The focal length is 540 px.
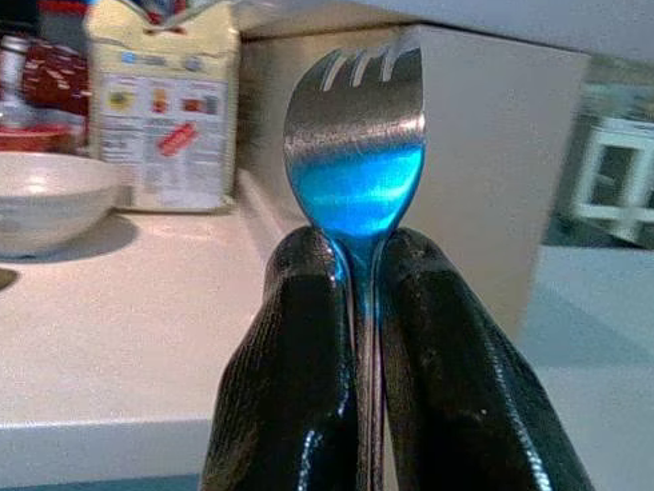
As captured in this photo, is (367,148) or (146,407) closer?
(367,148)

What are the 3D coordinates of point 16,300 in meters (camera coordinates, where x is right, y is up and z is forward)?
(-0.199, -0.035, 0.340)

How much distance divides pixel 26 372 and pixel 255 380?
0.846 feet

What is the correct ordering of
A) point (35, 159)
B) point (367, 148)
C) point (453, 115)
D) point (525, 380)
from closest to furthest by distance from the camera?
point (525, 380) → point (367, 148) → point (453, 115) → point (35, 159)

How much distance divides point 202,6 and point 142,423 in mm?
444

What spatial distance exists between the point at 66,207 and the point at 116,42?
200mm

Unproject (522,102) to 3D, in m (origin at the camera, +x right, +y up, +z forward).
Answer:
(0.089, 0.066, 0.244)

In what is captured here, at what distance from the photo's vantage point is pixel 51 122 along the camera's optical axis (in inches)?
21.82

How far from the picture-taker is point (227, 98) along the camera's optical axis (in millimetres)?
528

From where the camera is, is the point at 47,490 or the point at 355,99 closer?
the point at 355,99

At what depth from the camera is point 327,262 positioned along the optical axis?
0.087 m

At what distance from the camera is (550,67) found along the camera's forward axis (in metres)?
0.243

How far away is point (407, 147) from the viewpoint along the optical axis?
0.353 ft

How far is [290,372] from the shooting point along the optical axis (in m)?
0.064

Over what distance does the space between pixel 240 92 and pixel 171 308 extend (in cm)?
30.2

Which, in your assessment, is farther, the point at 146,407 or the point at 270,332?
the point at 146,407

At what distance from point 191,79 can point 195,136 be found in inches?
2.21

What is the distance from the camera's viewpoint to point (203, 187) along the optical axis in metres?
0.552

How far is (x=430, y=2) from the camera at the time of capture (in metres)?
0.217

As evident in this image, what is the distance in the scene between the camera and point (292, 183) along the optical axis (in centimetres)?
10.9

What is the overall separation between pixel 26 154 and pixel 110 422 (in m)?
0.330

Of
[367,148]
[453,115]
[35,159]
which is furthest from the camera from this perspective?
[35,159]

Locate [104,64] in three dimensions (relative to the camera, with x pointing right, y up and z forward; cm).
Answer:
(-21.0, 17.0, 49.1)
